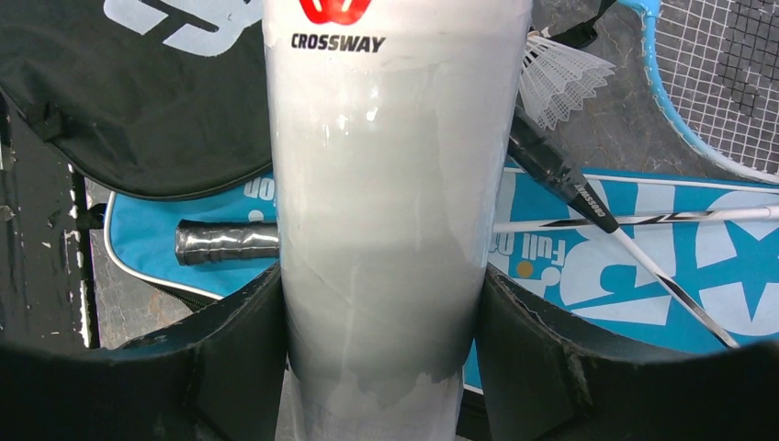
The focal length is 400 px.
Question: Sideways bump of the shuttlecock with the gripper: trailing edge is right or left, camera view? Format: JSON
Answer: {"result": "left"}

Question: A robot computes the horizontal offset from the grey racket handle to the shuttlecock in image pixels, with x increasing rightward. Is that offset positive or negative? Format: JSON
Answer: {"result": "positive"}

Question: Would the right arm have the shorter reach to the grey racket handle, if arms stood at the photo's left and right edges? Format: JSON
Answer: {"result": "no"}

